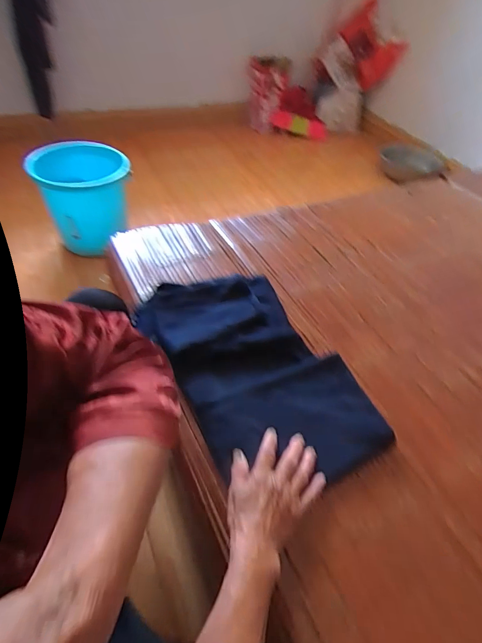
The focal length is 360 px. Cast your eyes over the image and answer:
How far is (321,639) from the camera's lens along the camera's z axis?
1.313 ft

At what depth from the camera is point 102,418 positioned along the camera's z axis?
25.8cm

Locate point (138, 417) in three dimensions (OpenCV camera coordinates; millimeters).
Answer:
(-73, 68, 258)

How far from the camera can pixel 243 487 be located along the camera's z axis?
17.81 inches

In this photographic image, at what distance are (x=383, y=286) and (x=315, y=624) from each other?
23.43 inches

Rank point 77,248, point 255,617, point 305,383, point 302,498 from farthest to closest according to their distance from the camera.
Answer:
point 77,248 > point 305,383 > point 302,498 > point 255,617

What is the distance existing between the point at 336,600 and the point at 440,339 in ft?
1.56

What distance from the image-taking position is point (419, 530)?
479mm

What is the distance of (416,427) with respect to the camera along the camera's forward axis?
1.852 feet

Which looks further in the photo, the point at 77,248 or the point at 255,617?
the point at 77,248

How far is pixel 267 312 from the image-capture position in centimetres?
66.7

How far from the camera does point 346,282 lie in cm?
78.4

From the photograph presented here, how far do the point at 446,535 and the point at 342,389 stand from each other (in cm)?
23.0

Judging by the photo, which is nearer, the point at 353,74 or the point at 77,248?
the point at 77,248

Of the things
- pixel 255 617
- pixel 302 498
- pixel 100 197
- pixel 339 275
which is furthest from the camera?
pixel 100 197

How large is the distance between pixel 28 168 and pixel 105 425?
4.038 ft

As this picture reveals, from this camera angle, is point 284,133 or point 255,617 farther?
point 284,133

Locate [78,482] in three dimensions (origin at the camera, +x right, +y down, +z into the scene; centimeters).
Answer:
(-9.7, 9.6, 21.6)

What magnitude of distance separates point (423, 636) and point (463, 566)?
100 mm

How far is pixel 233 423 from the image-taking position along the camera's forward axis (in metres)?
0.53

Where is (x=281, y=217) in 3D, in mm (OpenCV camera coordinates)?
(104, -269, 933)

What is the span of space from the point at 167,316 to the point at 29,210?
1.23 metres

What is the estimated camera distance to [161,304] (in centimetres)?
65.0
